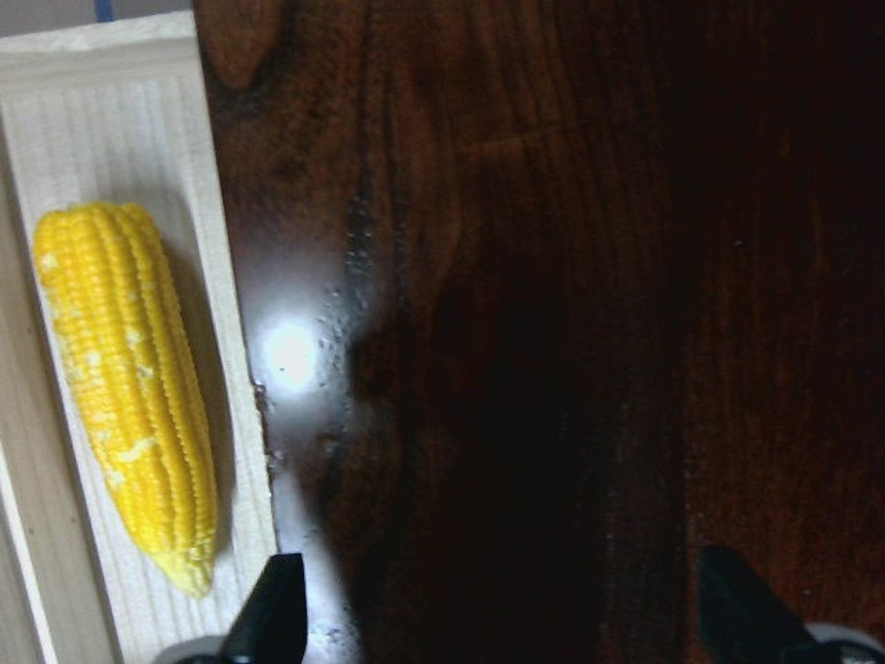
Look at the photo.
Teleop question: on the wrist feed, do I drive up or down to aim at the corn at (100, 259)?
Answer: Up.
From the camera, how far is the corn at (100, 259)? Use cm.
Answer: Approx. 25.2 cm.
The gripper needs to line up with the corn at (100, 259); what side-to-side move does that take? Use cm.
Answer: 14.9 cm left.
